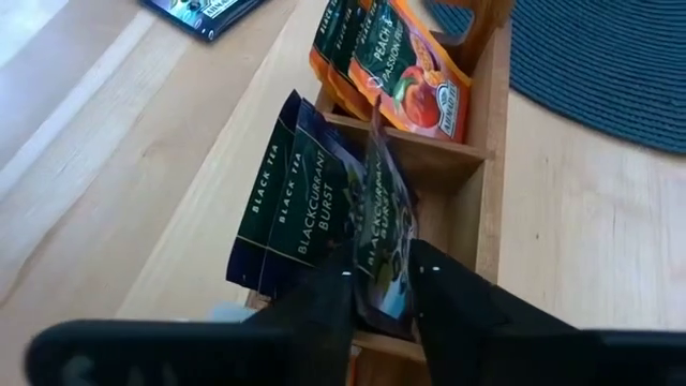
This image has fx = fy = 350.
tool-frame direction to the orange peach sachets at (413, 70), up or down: up
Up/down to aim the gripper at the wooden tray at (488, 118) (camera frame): up
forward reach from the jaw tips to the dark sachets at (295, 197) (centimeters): 0.6
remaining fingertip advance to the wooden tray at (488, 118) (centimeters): 5.0
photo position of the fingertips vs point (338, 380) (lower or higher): higher
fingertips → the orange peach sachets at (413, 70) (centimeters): 8.9
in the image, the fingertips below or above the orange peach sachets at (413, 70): below
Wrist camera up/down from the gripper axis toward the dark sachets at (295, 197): up
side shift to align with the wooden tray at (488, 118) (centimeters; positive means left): -4.9
